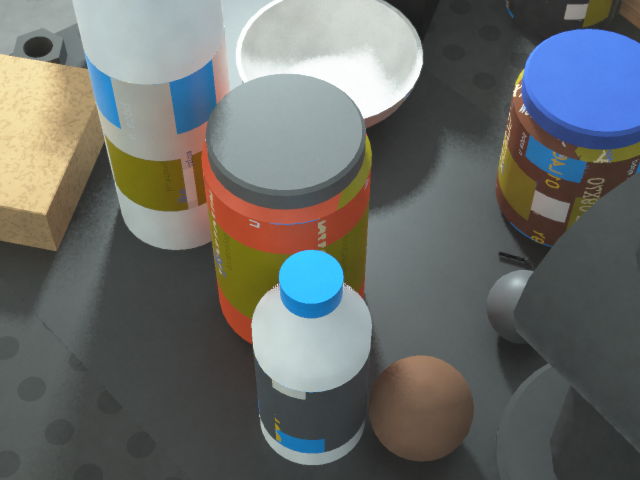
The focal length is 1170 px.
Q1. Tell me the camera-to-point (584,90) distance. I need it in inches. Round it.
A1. about 26 inches

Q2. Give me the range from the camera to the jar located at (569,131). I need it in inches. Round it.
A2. about 25 inches

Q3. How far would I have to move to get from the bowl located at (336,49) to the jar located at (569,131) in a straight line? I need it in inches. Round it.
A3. about 9 inches

